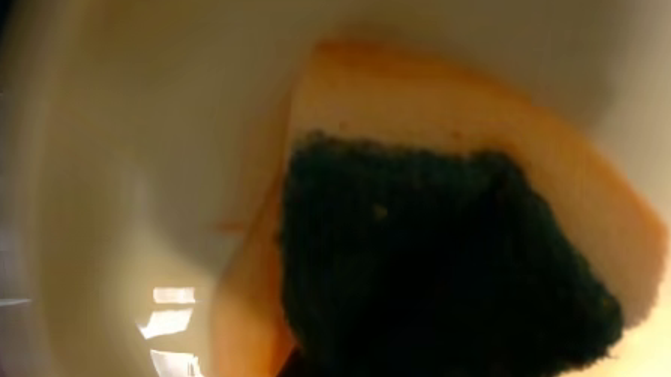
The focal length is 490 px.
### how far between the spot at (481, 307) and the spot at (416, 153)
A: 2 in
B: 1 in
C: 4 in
B

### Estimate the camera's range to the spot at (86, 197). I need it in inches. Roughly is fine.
4 in.

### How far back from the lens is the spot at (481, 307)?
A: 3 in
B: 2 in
A

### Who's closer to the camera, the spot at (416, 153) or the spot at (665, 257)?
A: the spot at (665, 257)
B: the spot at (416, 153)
B

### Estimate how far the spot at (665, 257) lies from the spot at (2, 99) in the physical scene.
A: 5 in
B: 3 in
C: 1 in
A

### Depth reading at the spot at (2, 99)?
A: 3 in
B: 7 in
A

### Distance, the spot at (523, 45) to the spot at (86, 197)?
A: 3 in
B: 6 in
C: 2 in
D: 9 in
A

